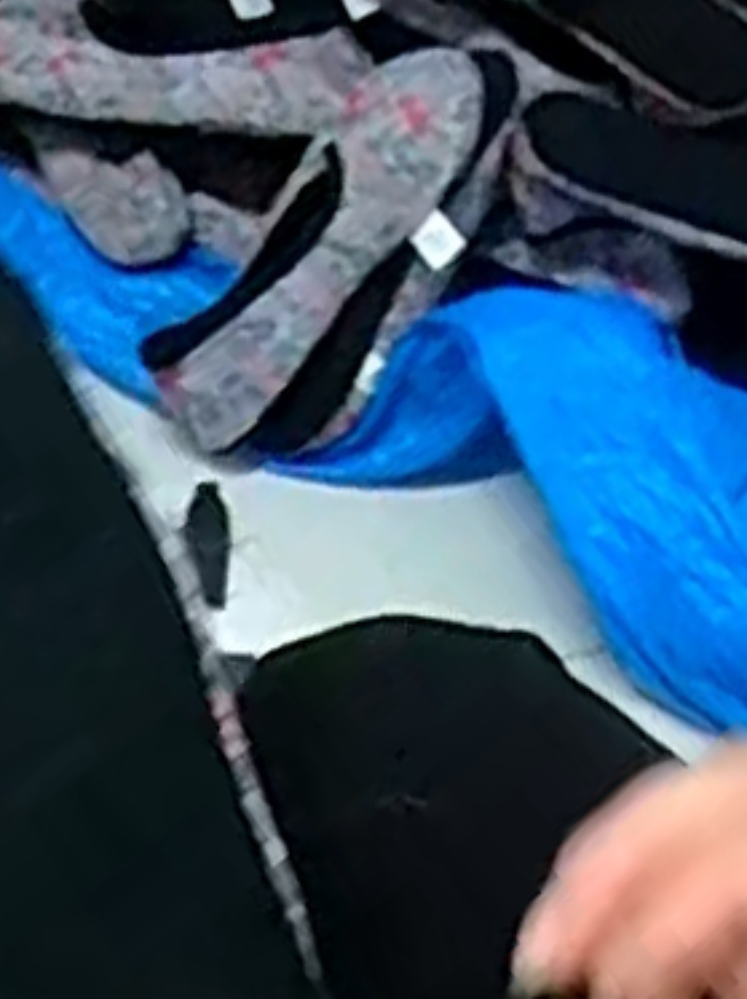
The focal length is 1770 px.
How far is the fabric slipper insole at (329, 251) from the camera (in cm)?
97.9
